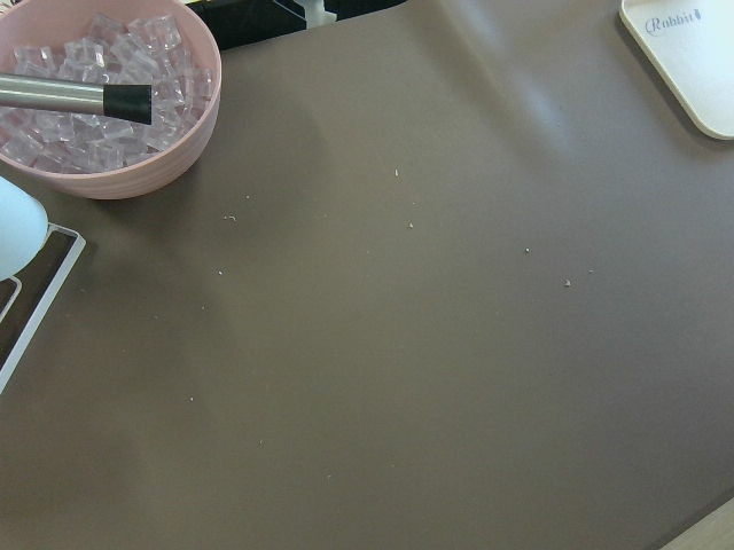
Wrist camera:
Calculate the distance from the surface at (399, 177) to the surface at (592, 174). 7.9 inches
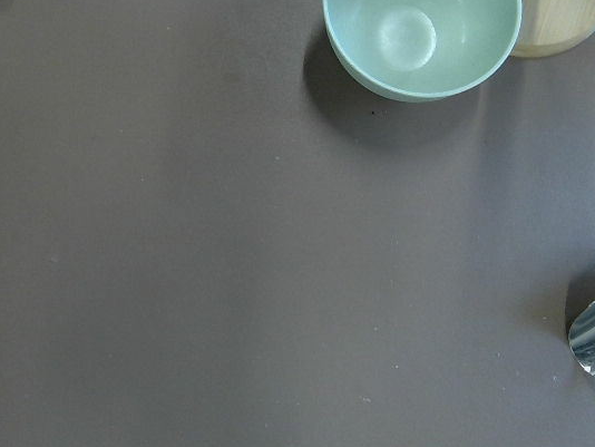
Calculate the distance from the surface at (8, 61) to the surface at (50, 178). 3.8 inches
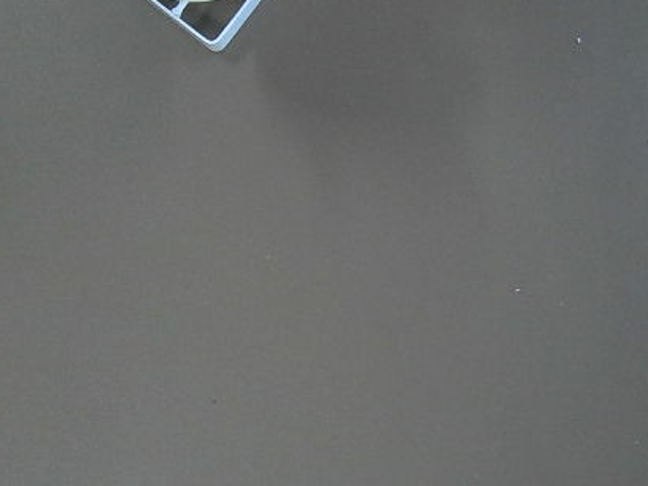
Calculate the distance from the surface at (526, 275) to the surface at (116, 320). 8.5 inches
